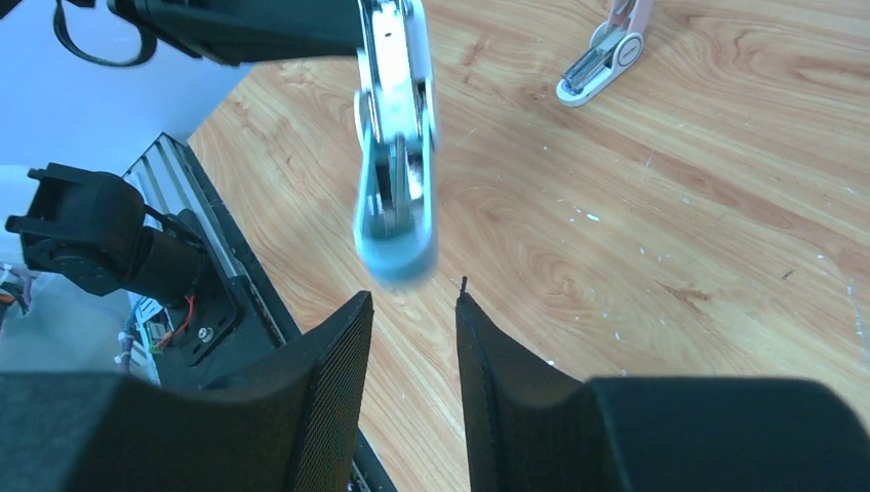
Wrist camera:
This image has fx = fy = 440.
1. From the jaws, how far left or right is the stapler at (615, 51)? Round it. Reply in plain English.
It comes to 13 cm right.
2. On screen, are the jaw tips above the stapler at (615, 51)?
No.
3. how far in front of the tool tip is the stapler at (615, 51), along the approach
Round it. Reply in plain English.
About 22 cm along the axis.
